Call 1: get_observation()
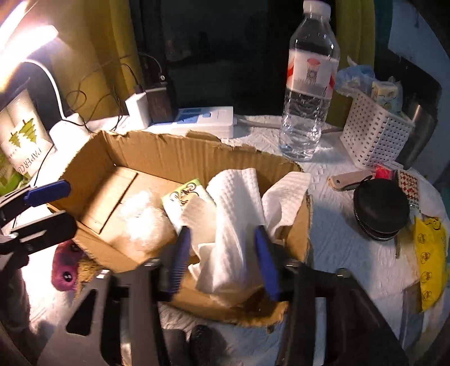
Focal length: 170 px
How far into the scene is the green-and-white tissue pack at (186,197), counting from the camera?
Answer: 6.6 in
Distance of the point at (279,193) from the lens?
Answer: 5.4 in
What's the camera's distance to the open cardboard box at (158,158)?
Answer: 7.7 in
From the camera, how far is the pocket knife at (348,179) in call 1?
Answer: 8.0 in
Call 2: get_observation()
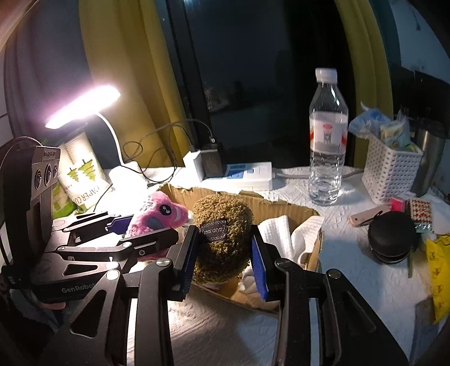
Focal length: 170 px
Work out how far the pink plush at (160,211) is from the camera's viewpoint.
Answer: 6.3 in
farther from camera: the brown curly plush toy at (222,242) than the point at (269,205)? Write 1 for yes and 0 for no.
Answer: 0
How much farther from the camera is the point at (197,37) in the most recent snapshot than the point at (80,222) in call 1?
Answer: 13.5 in
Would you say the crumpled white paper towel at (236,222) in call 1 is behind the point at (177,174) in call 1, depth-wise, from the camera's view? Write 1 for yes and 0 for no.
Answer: 0
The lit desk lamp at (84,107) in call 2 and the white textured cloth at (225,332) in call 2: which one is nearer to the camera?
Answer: the white textured cloth
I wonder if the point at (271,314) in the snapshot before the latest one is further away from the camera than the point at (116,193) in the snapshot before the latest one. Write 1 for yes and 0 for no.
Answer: 0
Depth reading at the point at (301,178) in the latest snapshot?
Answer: 13.9 in
